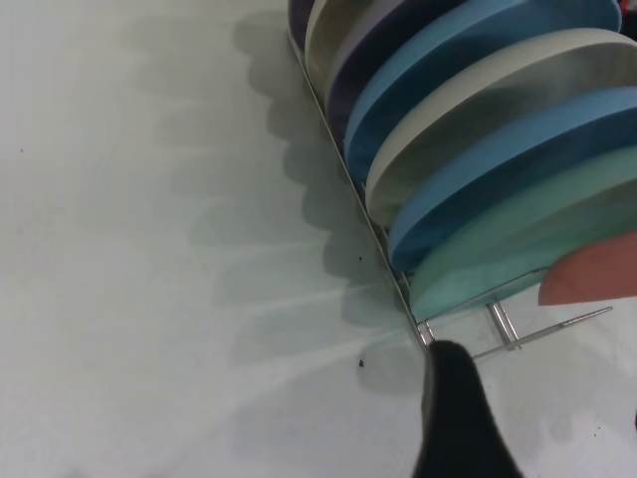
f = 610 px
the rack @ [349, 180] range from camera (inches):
18.4
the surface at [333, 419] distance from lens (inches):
14.9
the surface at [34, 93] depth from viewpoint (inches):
14.4
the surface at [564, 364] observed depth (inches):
20.1
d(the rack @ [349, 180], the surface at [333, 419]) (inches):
7.1
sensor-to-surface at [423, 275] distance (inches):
14.3
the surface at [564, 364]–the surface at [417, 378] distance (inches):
6.3
